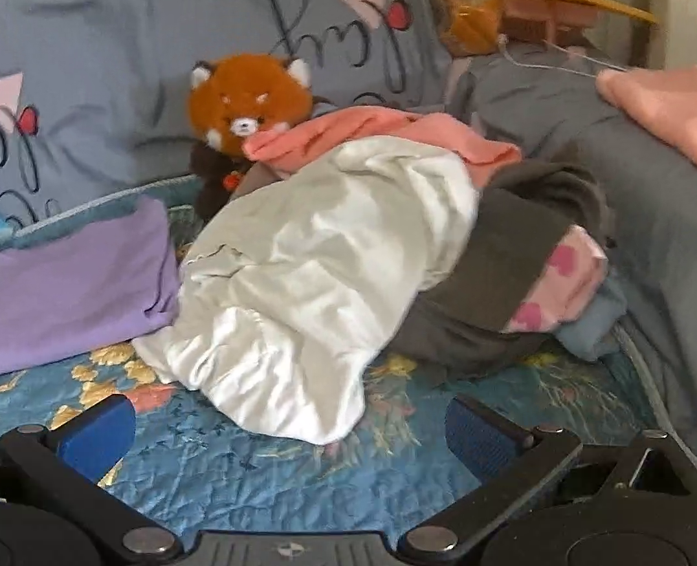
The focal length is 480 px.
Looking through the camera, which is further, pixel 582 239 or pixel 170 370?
pixel 170 370

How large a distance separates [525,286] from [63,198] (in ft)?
2.285

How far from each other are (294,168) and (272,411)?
29.6cm

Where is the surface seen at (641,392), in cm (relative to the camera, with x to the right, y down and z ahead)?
(26.8, 9.6, 36.9)

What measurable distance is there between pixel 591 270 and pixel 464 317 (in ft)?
0.358

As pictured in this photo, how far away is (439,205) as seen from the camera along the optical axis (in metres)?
0.393

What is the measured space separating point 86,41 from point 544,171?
66.5cm

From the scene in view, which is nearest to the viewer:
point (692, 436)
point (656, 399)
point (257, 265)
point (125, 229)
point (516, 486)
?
point (516, 486)

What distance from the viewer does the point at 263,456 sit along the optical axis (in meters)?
0.345

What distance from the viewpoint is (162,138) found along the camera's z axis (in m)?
0.678

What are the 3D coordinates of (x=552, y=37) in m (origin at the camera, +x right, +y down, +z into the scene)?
(0.347, -0.400, 0.669)

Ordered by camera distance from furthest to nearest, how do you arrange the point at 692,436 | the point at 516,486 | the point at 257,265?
the point at 257,265, the point at 692,436, the point at 516,486

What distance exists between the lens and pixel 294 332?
1.318 feet

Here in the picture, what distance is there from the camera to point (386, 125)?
0.511 m

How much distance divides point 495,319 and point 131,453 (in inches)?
12.25

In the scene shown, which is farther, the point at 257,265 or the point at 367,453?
the point at 257,265

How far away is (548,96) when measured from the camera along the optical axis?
1.707 feet

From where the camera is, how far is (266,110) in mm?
535

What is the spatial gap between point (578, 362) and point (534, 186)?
16.3 cm

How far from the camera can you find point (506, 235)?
0.374 metres

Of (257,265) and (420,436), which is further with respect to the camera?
(257,265)

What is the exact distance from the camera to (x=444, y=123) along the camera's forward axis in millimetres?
491

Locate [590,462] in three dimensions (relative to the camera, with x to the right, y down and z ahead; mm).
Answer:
(48, 34, 80)
